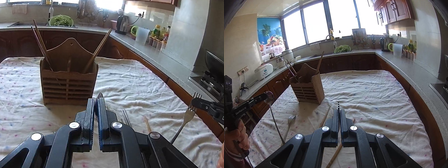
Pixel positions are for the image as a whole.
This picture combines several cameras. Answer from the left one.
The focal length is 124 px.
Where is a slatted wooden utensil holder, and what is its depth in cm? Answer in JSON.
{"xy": [68, 84], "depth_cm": 31.7}
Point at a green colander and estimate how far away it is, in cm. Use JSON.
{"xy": [61, 21], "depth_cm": 140.0}
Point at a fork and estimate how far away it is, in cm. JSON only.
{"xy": [185, 121], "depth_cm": 18.4}
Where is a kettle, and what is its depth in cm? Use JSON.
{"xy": [122, 25], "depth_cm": 142.2}
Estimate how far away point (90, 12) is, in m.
1.543
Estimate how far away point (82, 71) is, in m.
0.361
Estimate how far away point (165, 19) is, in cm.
115.1
